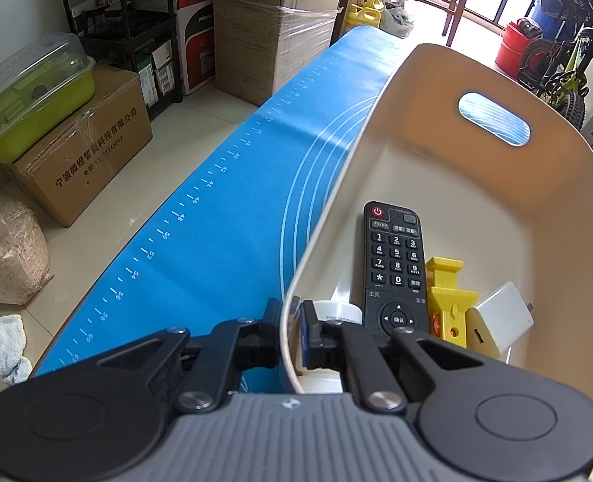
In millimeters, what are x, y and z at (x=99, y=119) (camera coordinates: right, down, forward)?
(-488, -295, 647)

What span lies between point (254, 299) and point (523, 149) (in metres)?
0.290

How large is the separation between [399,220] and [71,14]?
1.082m

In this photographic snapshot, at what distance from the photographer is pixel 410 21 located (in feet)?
4.373

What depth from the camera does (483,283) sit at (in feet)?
0.814

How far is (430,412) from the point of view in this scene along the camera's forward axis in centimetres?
5.3

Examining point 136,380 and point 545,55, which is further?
point 545,55

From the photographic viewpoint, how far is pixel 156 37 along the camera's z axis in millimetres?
741

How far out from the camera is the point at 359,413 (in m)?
0.055

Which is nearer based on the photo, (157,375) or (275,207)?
(157,375)

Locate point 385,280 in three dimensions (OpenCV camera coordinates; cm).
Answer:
(6.2, 2.8, 21.8)

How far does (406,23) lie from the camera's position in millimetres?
1326

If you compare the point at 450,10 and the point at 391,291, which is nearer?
the point at 391,291

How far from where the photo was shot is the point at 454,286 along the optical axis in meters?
0.229

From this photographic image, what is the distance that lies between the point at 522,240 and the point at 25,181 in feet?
3.010

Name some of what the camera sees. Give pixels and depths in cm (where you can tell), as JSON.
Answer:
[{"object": "black remote control", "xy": [395, 267], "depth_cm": 22.3}, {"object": "white bottle cap", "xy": [337, 310]}, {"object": "white charger block", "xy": [503, 319], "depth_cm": 19.8}, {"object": "cream bin", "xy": [550, 189], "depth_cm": 24.8}, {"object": "blue mat", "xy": [214, 215], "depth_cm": 25.5}]

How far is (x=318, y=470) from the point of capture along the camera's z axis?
42mm

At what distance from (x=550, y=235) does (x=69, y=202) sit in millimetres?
926
